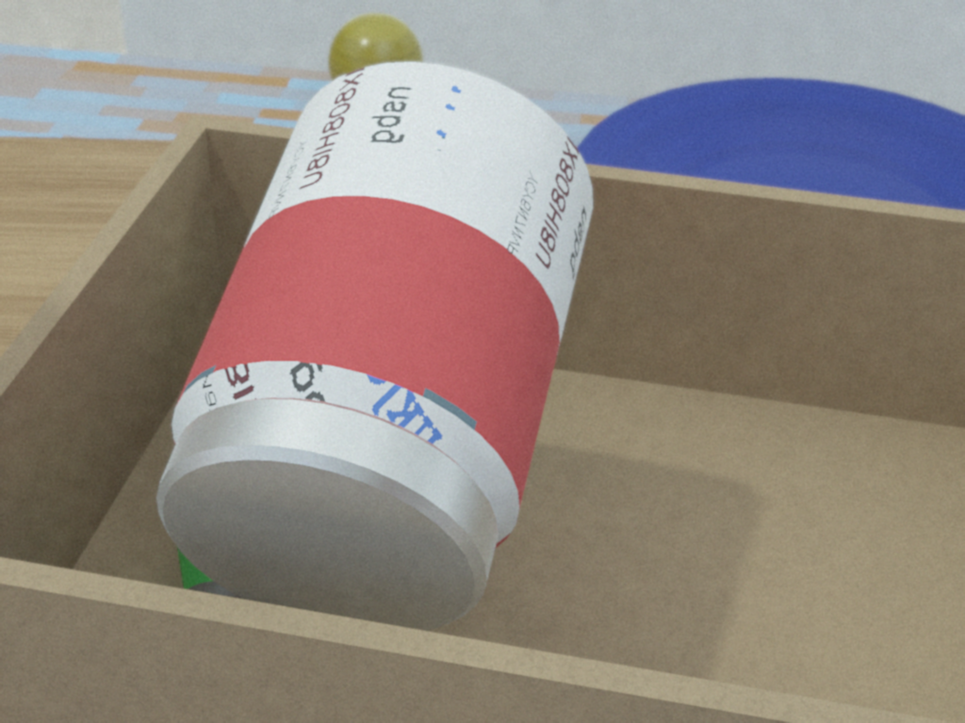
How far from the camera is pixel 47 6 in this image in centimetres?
282.3

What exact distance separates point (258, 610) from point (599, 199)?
0.193 meters

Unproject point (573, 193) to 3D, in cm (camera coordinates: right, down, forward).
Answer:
(2.1, -3.9, 35.0)

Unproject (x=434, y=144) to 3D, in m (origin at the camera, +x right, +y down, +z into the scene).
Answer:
(-0.010, -0.047, 0.329)

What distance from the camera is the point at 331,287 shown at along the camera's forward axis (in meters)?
0.304

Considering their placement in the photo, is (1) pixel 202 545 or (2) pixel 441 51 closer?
(1) pixel 202 545

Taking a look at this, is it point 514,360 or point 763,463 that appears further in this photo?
point 763,463

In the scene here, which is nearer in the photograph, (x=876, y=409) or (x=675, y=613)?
(x=675, y=613)

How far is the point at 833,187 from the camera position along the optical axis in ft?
1.911

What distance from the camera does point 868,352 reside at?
18.02 inches

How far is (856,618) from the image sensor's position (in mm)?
401

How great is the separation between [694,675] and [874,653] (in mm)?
48

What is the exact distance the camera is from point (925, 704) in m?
0.377

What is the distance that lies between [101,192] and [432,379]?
317mm

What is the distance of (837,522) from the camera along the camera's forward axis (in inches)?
16.95

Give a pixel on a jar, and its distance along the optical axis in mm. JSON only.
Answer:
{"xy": [383, 351], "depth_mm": 294}

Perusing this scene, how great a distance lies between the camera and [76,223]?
1.823ft

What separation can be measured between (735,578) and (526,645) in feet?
0.207
